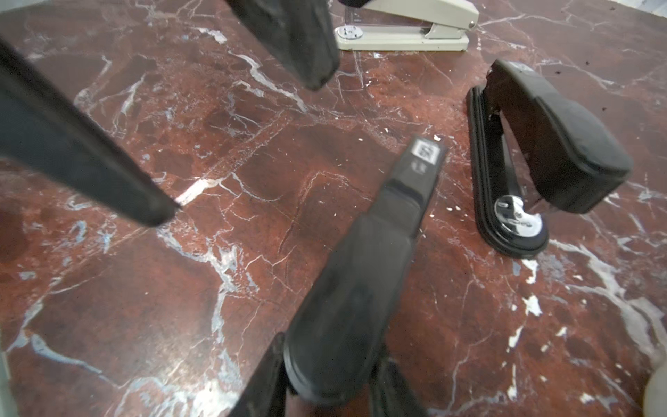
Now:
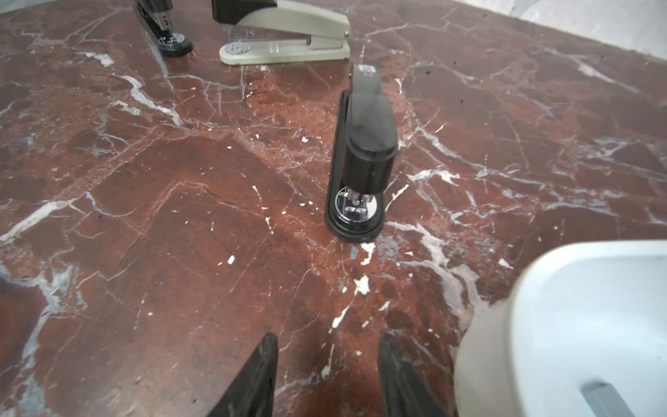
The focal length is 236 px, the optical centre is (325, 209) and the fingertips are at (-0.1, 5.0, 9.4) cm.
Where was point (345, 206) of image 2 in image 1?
[505, 217]
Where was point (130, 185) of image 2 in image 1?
[271, 169]
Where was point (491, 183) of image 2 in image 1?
[657, 207]
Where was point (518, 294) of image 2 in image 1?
out of view
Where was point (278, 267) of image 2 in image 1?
[438, 274]
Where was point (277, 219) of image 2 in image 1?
[426, 221]
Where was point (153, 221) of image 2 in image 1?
[302, 210]
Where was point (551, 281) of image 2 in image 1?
out of view
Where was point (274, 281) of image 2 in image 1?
[438, 288]
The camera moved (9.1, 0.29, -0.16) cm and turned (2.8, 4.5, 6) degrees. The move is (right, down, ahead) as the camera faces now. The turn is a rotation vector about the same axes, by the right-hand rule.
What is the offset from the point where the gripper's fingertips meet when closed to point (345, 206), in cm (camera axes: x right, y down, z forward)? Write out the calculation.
Match in image 1: (505, 217)
Lens distortion: small
With the camera's turn undone = (505, 217) rotated by (-2.8, -4.5, -6) degrees = (478, 211)
Shift in x = 478 - 345 = 133 px
Pixels from centre = 478 - 325 = 153 px
Depth = (focal length * move right - pixels from centre * move ahead) / shift = (236 * 9.1 - 153 * (-0.16)) / 133 = (2147.6 - (-24.48)) / 133 = 2172.08 / 133 = 16.3 cm
Right of the camera = (x - centre x) * depth / focal length = (345 - 325) * 16.3 / 236 = 1.4 cm
Down from the camera = (y - centre y) * depth / focal length = (206 - 209) * 16.3 / 236 = -0.2 cm
Offset = (right, down, depth) - fingertips = (1.4, -0.2, 16.3) - (-0.1, 5.0, 9.4) = (1.5, -5.2, 6.9) cm
Between the fingers? no
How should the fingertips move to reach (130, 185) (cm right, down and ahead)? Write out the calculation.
Match in image 1: (271, 169)
Lens distortion: small
With the camera's turn undone = (271, 169) rotated by (-2.8, -4.5, -6) degrees = (248, 187)
Shift in x = 248 - 130 = 118 px
Pixels from centre = 248 - 325 = -77 px
Depth = (focal length * move right - pixels from centre * move ahead) / shift = (236 * 9.1 - (-77) * (-0.16)) / 118 = (2147.6 - 12.32) / 118 = 2135.28 / 118 = 18.1 cm
Right of the camera = (x - centre x) * depth / focal length = (130 - 325) * 18.1 / 236 = -15.0 cm
Down from the camera = (y - centre y) * depth / focal length = (185 - 209) * 18.1 / 236 = -1.8 cm
Offset = (right, down, depth) - fingertips = (-15.0, -1.8, 18.1) - (-0.1, 5.0, 9.4) = (-14.9, -6.8, 8.7) cm
Between the fingers? no
